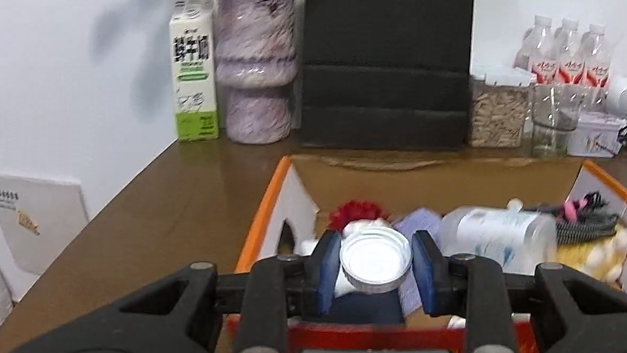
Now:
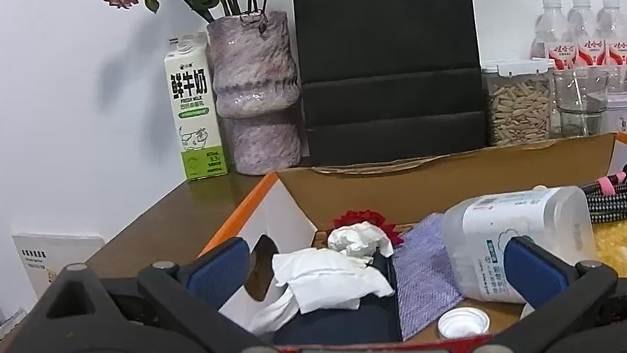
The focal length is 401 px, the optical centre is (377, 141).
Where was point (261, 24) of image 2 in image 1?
[272, 3]
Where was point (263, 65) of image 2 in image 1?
[268, 42]
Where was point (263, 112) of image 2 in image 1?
[263, 87]
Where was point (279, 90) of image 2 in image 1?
[280, 67]
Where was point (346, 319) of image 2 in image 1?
[366, 300]
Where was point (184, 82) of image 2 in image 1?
[187, 46]
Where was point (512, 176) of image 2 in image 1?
[491, 185]
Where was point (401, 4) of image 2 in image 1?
[407, 4]
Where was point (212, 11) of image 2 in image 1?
out of view
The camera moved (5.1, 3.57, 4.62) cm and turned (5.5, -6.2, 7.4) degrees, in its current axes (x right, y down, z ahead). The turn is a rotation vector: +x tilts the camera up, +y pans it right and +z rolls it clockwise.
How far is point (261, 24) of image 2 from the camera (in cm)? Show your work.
In image 1: (272, 3)
Lens distortion: too large to triangulate
Estimated depth ~ 53.9 cm
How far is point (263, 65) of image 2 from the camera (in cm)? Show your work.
In image 1: (268, 42)
Lens distortion: small
With the camera's turn undone = (268, 42) rotated by (-5.5, 6.2, -7.4) degrees = (306, 95)
Parallax in x = 306 - 263 = 43 px
Pixels from centre = 306 - 377 = -71 px
Depth = (focal length * move right - pixels from centre * move ahead) / parallax = (401 * 5.1 - (-71) * 4.62) / 43 = (2045.1 - (-328.02)) / 43 = 2373.12 / 43 = 55.2 cm
